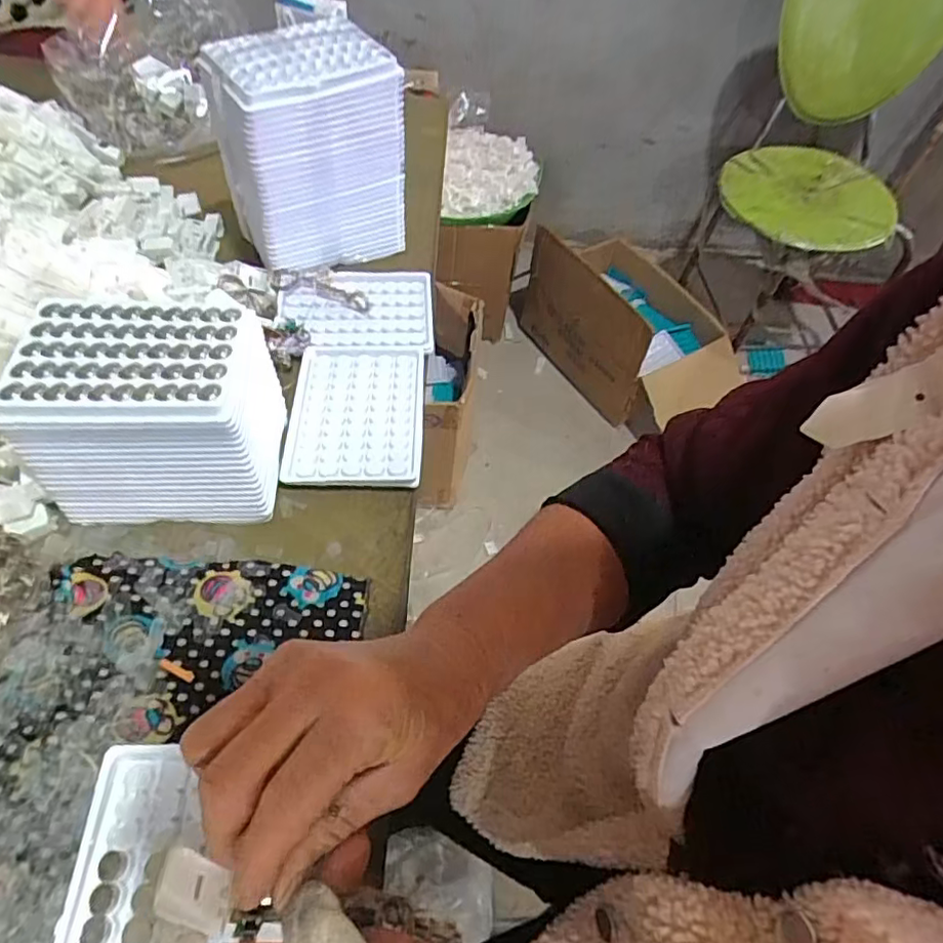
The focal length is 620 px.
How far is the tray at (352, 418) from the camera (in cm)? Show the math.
Endpoints: (288, 423), (423, 422)
True size ≈ 10.0 cm
Apparent size = √((423 − 288)² + (423 − 422)²) = 135 px
Distance = focal length × true size ÷ apparent size = 620 × 10.0 ÷ 135 = 45.9 cm
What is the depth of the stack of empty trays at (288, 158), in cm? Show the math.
Endpoints: (303, 22), (303, 270)
True size ≈ 20.9 cm
Apparent size = 270 − 22 = 248 px
Distance = focal length × true size ÷ apparent size = 620 × 20.9 ÷ 248 = 52.2 cm
